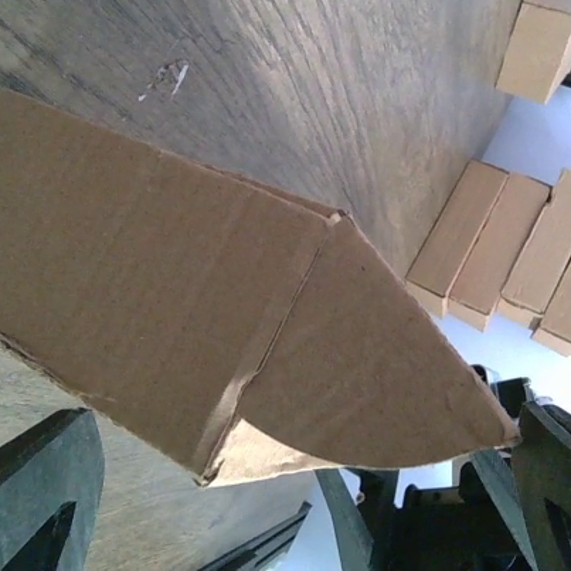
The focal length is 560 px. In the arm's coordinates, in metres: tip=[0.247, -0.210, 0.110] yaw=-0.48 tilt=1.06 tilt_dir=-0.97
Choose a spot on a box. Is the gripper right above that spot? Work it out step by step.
Box: at (208, 305)
Spot straight below the gripper: (225, 386)
Offset right in the image ≈ 0.010 m, ignoring height (the point only appears left of the landing spot because of the viewpoint)
Offset up in the image ≈ 0.007 m
Image right, in the arm's axes = (cos(yaw), sin(yaw)) = (cos(-0.48), sin(-0.48)) = (0.887, -0.462)
Image up, in the arm's axes = (-sin(yaw), cos(yaw)) = (0.462, 0.887)
Move = offset right × image right + offset up × image up = 0.010 × (0.887, -0.462) + 0.007 × (0.462, 0.887) = (0.012, 0.002) m
Goal = tip + move = (0.247, -0.210) + (0.012, 0.002) = (0.259, -0.208) m
Distance to move = √(0.012² + 0.002²) = 0.012 m
Lined up (within 0.02 m)? 0.012 < 0.02, so yes
